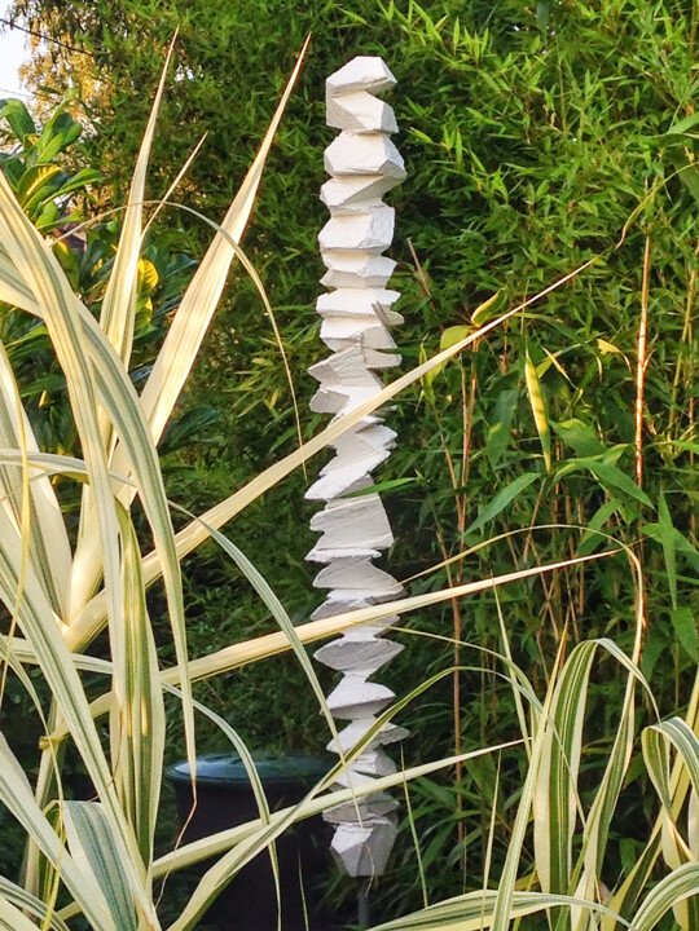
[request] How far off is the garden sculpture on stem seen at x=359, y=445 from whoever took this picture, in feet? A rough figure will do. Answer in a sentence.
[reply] Looking through the camera, the garden sculpture on stem seen at x=359, y=445 is about 8 ft away.
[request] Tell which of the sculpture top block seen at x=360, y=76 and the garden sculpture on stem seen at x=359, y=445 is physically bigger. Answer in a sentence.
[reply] Of the garden sculpture on stem seen at x=359, y=445 and the sculpture top block seen at x=360, y=76, the bigger one in real life is the garden sculpture on stem.
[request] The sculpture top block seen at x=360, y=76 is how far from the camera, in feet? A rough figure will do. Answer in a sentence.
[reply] The camera is separated from the sculpture top block seen at x=360, y=76 by 8 ft.
